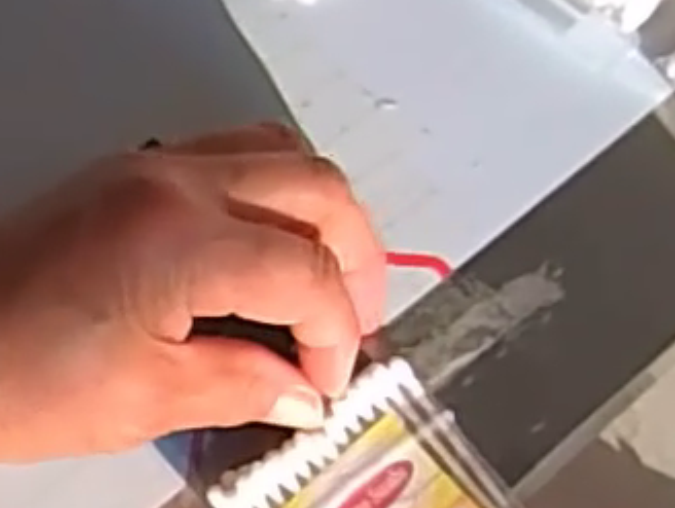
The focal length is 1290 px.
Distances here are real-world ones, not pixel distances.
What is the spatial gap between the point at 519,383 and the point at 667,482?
0.497m

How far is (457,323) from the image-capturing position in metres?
0.360

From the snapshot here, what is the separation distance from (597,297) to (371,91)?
0.305ft

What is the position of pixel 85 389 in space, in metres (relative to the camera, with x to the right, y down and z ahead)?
(-0.057, 0.031, 0.291)

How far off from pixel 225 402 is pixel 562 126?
0.138m

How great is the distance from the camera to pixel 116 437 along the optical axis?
11.85 inches

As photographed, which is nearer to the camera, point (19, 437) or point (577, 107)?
point (19, 437)

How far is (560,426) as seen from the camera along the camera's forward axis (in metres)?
0.347

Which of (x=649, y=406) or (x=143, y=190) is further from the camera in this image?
(x=649, y=406)

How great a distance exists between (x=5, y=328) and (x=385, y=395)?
106 mm

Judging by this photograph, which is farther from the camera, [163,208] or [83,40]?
[83,40]

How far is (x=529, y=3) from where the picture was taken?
40.3 cm

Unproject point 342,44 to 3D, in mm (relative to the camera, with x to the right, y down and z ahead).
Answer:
(2, -65, 398)

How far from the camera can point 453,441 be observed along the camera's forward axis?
33.8 cm

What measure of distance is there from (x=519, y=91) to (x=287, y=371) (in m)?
0.121

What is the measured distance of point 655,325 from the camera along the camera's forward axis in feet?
1.175

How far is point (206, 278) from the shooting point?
29.2 cm

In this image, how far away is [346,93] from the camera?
0.392 meters

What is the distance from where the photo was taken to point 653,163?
38.5cm

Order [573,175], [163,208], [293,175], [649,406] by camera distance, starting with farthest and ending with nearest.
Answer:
[649,406], [573,175], [293,175], [163,208]

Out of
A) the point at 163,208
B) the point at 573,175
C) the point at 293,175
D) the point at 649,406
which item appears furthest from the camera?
the point at 649,406

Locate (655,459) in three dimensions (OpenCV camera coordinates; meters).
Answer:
(0.202, 0.131, 0.814)

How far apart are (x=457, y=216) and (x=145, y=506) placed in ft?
0.399
